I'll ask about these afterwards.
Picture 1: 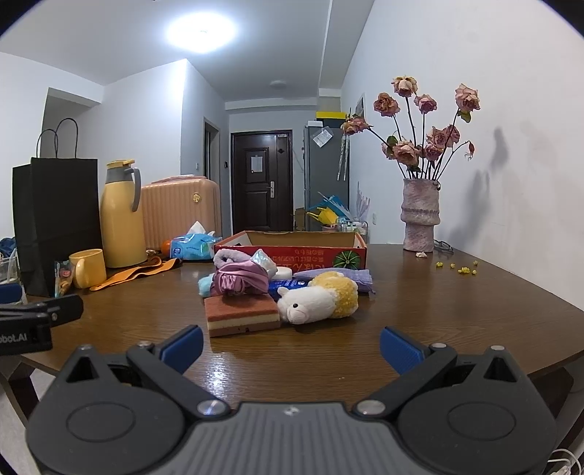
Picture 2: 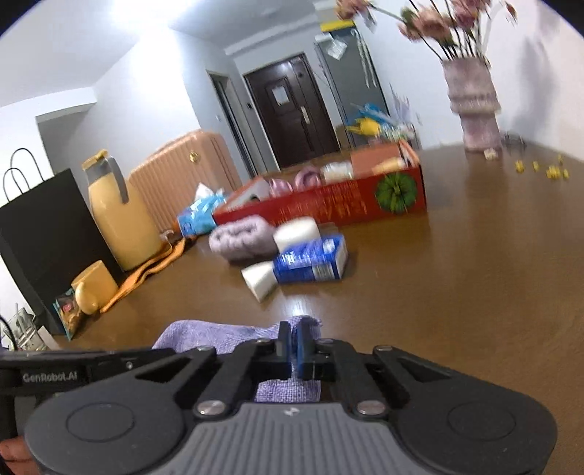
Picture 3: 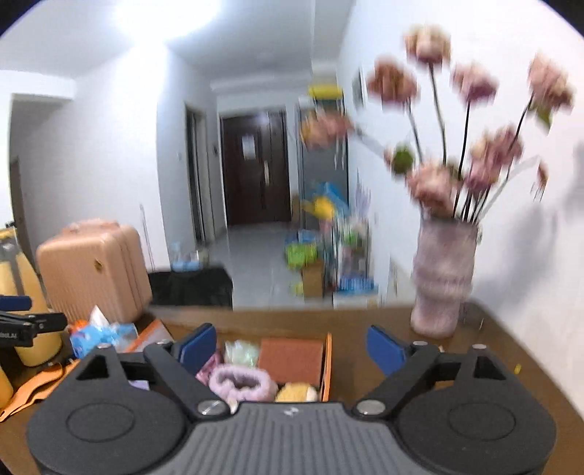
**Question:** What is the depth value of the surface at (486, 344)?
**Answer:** 446 millimetres or so.

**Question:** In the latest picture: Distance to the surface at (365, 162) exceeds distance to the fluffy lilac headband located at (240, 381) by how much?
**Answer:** The gap is 1642 millimetres.

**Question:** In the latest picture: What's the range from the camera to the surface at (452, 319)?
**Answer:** That's 488 millimetres.

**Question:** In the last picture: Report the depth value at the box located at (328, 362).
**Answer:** The camera is 365 millimetres from the box located at (328, 362).

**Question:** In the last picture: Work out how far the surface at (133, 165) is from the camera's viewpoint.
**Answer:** I'd say 2413 millimetres.

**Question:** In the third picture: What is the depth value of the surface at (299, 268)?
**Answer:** It's roughly 2872 millimetres from the lens.

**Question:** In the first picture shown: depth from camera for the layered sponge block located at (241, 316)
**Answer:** I'd say 348 millimetres.

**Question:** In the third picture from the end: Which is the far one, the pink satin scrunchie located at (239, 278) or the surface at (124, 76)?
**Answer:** The surface at (124, 76) is more distant.

